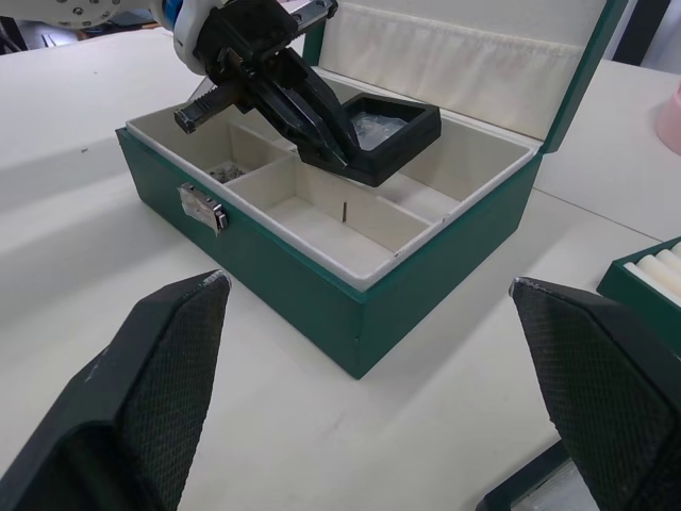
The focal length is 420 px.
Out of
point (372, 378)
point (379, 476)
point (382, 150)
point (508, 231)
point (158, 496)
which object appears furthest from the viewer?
point (508, 231)

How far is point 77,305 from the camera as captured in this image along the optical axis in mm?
240

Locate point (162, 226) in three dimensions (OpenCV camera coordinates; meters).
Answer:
(-0.125, -0.022, 0.294)

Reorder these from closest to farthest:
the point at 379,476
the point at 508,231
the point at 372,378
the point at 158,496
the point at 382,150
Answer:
the point at 158,496, the point at 379,476, the point at 372,378, the point at 382,150, the point at 508,231

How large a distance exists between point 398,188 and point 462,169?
1.94 inches

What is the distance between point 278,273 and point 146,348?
0.487 feet

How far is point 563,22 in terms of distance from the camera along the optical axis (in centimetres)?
25.5

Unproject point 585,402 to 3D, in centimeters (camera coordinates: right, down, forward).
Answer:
(4.5, 2.7, 7.5)

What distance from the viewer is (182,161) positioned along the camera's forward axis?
9.26 inches

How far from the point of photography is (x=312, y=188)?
294mm

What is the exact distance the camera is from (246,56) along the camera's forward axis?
8.33 inches

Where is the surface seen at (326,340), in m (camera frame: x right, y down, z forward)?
(-0.006, 0.042, 0.207)

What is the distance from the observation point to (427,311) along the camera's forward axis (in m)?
0.23

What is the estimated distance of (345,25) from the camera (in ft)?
1.15

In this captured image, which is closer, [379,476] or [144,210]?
[379,476]

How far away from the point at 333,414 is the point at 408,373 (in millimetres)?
43

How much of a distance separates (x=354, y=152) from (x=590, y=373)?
187mm

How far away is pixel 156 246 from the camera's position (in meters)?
0.28

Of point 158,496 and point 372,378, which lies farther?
point 372,378

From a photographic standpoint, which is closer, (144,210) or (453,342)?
(453,342)

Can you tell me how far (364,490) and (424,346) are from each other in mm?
79

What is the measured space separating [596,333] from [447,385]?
0.14 m

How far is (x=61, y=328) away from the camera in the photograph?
0.23m
